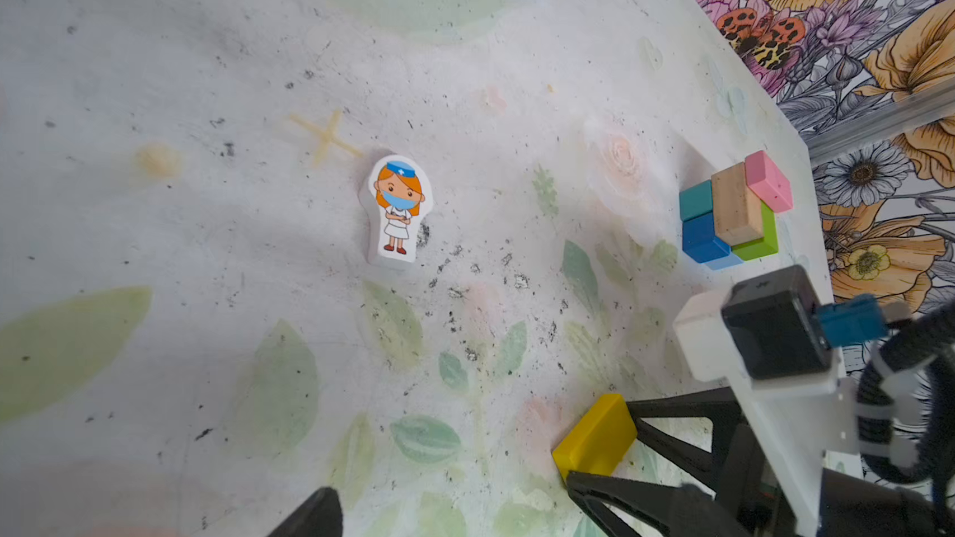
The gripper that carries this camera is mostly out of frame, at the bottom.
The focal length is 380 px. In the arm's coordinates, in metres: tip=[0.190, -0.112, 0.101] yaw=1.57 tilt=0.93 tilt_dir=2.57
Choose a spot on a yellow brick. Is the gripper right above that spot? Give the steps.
Yellow brick: pixel (591, 448)
Spot straight below the gripper: (381, 468)
Error right in the image ≈ 0.122 m
Error up in the image ≈ 0.001 m
Image right, in the arm's axes = (cos(yaw), sin(yaw)) = (cos(1.57), sin(1.57)) = (0.001, 1.000)
Image up, in the arm's axes = (-sin(yaw), cos(yaw)) = (-1.000, 0.001)
Move = error right × image right + error up × image up = 0.122 × (0.001, 1.000) + 0.001 × (-1.000, 0.001) = (-0.001, 0.122) m
New position = tip + move = (0.190, -0.112) + (-0.001, 0.122) = (0.189, 0.010) m
Length of the move = √((-0.001)² + 0.122²) = 0.122 m
Lined up (within 0.02 m)? 0.122 ≥ 0.02, so no
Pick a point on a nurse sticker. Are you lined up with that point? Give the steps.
Nurse sticker: pixel (397, 197)
Spot straight below the gripper: (381, 468)
Error right in the image ≈ -0.007 m (measured in the arm's xy plane; from this camera angle, the point appears right of the landing spot)
Error up in the image ≈ 0.114 m
Image right, in the arm's axes = (cos(yaw), sin(yaw)) = (cos(1.57), sin(1.57)) = (0.001, 1.000)
Image up, in the arm's axes = (-sin(yaw), cos(yaw)) = (-1.000, 0.001)
Move = error right × image right + error up × image up = -0.007 × (0.001, 1.000) + 0.114 × (-1.000, 0.001) = (-0.114, -0.007) m
New position = tip + move = (0.190, -0.112) + (-0.114, -0.007) = (0.076, -0.119) m
Length of the move = √((-0.114)² + (-0.007)²) = 0.114 m
Lined up (within 0.02 m)? 0.114 ≥ 0.02, so no
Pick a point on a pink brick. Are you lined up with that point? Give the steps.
Pink brick: pixel (767, 180)
Spot straight below the gripper: (381, 468)
Error right in the image ≈ 0.285 m
Error up in the image ≈ 0.195 m
Image right, in the arm's axes = (cos(yaw), sin(yaw)) = (cos(1.57), sin(1.57)) = (0.001, 1.000)
Image up, in the arm's axes = (-sin(yaw), cos(yaw)) = (-1.000, 0.001)
Move = error right × image right + error up × image up = 0.285 × (0.001, 1.000) + 0.195 × (-1.000, 0.001) = (-0.195, 0.285) m
New position = tip + move = (0.190, -0.112) + (-0.195, 0.285) = (-0.005, 0.173) m
Length of the move = √((-0.195)² + 0.285²) = 0.345 m
Lined up (within 0.02 m)? 0.345 ≥ 0.02, so no
